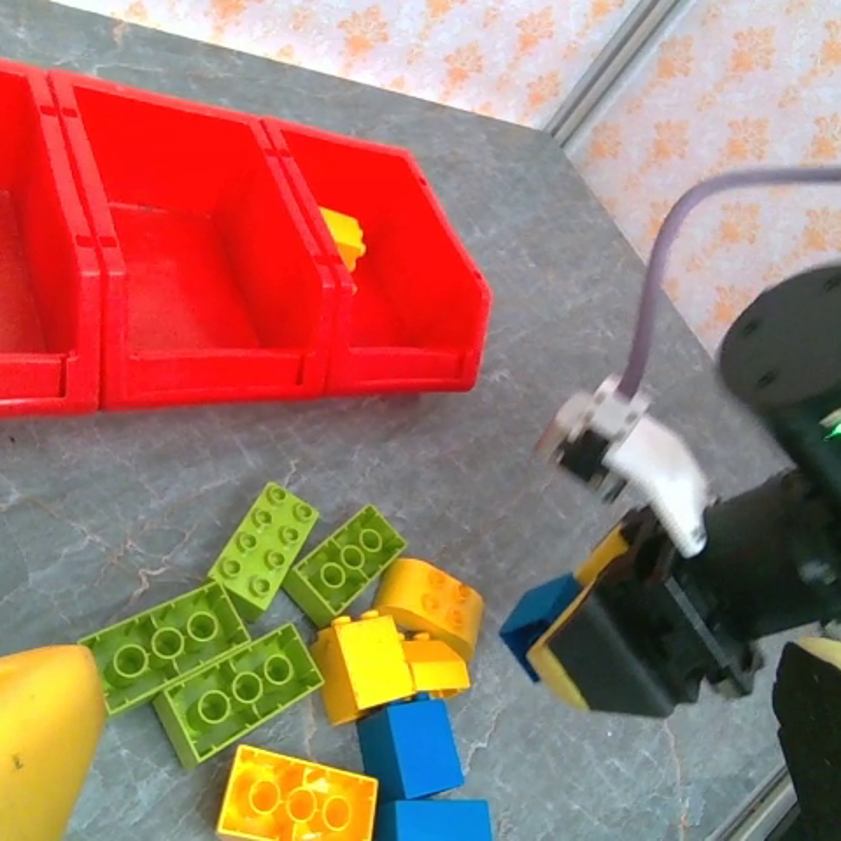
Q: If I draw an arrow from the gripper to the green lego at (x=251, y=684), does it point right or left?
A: left
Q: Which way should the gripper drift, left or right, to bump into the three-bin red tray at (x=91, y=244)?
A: left
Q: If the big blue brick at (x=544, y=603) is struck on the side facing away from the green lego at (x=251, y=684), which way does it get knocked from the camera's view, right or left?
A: left
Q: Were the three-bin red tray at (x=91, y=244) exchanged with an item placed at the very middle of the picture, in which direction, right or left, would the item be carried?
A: left
